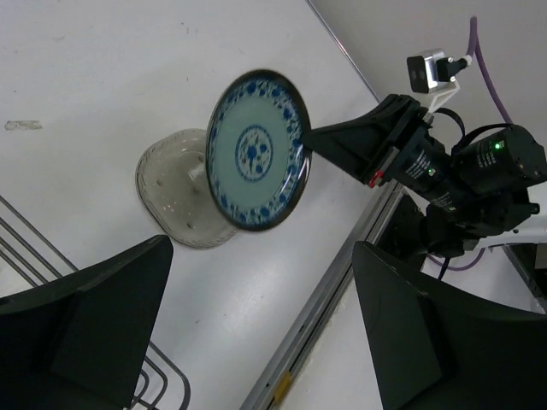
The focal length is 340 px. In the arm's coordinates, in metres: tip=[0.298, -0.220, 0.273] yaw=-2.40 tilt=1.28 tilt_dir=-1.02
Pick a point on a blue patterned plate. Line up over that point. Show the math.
Blue patterned plate: at (257, 160)
Going straight down, the gripper lands at: (134, 292)
Error right in the picture ≈ 0.073 m
Error up in the picture ≈ 0.121 m
Picture right, in the arm's axes = (cos(yaw), sin(yaw)) = (cos(-2.40), sin(-2.40)) = (-0.737, -0.675)
Picture up, in the arm's axes = (-sin(yaw), cos(yaw)) = (0.675, -0.737)
Move = error right × picture right + error up × picture up = 0.073 × (-0.737, -0.675) + 0.121 × (0.675, -0.737) = (0.028, -0.138) m
Goal = tip + move = (0.298, -0.220) + (0.028, -0.138) = (0.326, -0.358) m
Length of the move = √(0.028² + (-0.138)²) = 0.141 m
Lined up already (within 0.02 m)? 0.141 ≥ 0.02, so no
